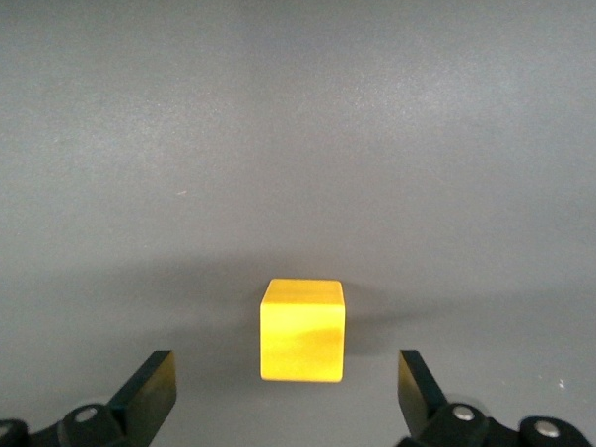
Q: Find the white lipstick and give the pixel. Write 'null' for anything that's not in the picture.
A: null
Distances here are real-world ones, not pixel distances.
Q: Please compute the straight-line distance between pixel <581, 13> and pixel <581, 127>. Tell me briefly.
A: About 7.0 cm apart.
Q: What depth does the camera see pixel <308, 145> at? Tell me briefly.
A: Close to 25.7 cm.
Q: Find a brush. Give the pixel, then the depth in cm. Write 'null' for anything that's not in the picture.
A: null
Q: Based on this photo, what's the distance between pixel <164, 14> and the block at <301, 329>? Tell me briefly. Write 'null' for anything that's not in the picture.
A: Estimated: 22.0 cm.
